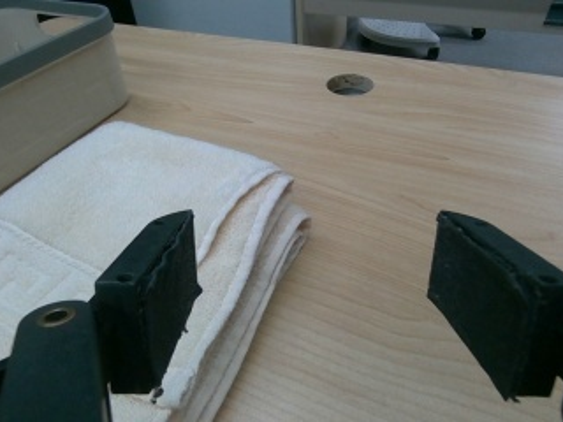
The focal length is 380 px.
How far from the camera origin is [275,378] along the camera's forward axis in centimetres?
18.6

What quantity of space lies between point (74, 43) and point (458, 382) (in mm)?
366

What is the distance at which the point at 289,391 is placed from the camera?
181mm

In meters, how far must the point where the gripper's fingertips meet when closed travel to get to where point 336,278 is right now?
0.121

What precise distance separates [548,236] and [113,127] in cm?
29.1

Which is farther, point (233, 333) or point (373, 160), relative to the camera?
point (373, 160)

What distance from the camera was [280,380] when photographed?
18.5 cm

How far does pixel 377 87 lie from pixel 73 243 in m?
0.320

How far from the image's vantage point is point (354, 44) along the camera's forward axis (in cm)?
187.4

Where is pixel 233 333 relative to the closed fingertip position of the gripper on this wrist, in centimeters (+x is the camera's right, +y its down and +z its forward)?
(-3.2, 5.2, 6.9)

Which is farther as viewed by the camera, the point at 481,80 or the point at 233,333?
the point at 481,80

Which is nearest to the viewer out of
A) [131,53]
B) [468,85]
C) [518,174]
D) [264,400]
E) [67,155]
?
[264,400]

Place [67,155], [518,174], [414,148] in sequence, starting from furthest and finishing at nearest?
[414,148]
[518,174]
[67,155]

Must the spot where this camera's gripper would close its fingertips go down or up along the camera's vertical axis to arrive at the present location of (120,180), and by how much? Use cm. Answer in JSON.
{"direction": "up", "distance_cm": 2.4}

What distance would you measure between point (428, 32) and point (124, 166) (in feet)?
6.022

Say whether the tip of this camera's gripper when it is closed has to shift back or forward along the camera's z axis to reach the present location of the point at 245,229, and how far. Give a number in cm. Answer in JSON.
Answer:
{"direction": "forward", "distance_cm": 8.6}

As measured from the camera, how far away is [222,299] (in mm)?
176

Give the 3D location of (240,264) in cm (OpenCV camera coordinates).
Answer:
(-2.0, 2.6, 18.8)

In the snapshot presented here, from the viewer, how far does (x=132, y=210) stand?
0.210 m

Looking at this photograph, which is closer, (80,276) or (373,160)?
(80,276)

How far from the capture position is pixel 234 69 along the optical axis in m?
0.448

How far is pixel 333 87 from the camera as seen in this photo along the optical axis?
40.2 cm

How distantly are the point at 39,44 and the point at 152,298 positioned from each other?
31.5 centimetres

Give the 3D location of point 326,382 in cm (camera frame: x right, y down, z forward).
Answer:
(2.2, 8.2, 18.3)

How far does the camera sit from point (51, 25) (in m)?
0.426

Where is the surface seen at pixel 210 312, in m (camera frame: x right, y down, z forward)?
(-0.032, 0.046, 0.172)
